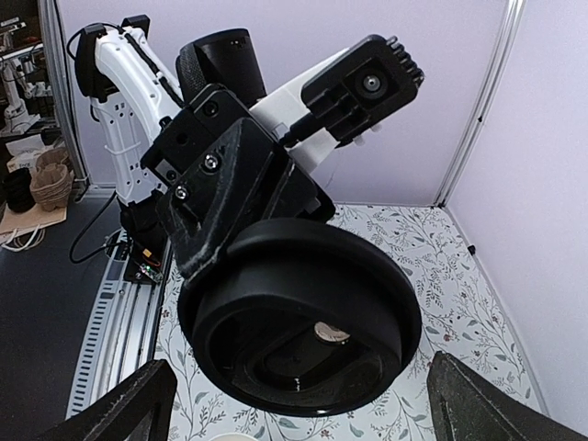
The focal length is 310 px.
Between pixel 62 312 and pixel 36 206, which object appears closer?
pixel 62 312

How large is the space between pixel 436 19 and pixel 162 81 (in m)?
0.59

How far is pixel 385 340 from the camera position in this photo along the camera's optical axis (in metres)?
0.08

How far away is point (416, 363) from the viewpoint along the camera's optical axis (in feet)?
1.59

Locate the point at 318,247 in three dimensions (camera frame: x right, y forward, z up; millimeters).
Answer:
(6, 86, -8)

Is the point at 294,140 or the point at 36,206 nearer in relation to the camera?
the point at 294,140

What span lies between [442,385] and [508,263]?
2.216ft

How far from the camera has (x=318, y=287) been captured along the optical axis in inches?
3.16

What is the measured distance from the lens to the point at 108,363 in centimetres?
41.5

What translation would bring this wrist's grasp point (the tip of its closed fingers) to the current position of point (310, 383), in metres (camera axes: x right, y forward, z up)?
(0.004, 0.001, -0.003)

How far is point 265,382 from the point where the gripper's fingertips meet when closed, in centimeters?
1.2

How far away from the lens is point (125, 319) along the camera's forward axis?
481mm

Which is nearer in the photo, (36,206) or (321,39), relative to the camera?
(321,39)

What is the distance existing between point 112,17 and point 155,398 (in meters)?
0.69

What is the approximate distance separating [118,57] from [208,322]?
0.34m

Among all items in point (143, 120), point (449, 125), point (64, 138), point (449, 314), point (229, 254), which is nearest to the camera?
point (229, 254)

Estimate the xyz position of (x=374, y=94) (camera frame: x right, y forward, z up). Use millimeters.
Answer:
(37, 134, 57)

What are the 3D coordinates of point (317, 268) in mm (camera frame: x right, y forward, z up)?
(6, 84, -14)

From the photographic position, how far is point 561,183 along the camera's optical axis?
0.45m

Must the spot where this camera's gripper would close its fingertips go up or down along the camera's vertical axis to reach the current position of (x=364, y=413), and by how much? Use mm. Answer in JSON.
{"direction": "down", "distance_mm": 250}

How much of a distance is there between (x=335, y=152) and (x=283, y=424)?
0.61 m

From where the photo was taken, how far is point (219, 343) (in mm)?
93

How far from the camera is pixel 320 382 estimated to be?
9.3 centimetres

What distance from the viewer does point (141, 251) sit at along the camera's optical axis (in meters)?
0.55

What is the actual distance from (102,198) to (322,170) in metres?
0.58

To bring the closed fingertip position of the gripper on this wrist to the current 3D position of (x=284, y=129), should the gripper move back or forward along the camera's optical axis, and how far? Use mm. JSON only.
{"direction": "forward", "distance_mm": 73}

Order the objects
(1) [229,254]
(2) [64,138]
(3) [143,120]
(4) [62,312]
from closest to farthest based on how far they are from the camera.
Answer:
(1) [229,254]
(3) [143,120]
(4) [62,312]
(2) [64,138]
